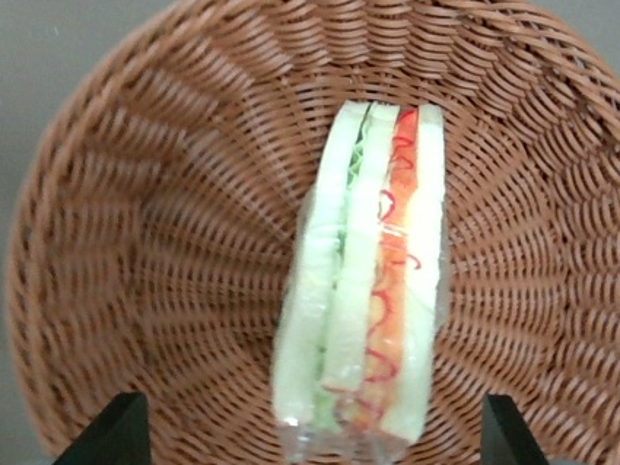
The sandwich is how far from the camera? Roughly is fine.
Roughly 193 millimeters.
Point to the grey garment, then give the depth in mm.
Grey garment not found.
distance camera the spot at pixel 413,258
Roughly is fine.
Roughly 201 millimeters.
